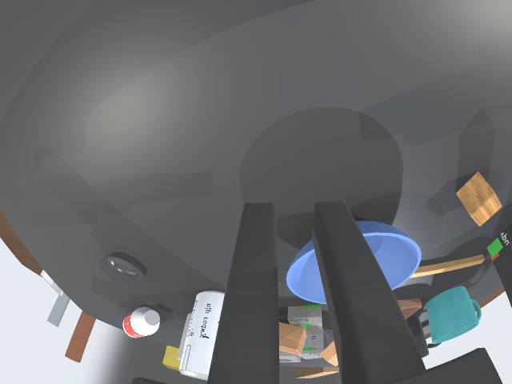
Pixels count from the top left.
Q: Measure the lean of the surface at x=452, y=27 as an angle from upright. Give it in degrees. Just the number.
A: 90
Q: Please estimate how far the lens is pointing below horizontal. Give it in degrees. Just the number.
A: 49
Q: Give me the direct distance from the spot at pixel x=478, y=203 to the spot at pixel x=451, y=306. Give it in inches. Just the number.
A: 9.8
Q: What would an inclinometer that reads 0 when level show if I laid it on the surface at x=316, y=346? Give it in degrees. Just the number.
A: 90
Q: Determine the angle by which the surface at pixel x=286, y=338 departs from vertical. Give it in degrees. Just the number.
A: 0
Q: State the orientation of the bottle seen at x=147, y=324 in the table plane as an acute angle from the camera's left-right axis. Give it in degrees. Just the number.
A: 52
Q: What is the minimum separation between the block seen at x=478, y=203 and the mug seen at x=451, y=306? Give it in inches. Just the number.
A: 8.6
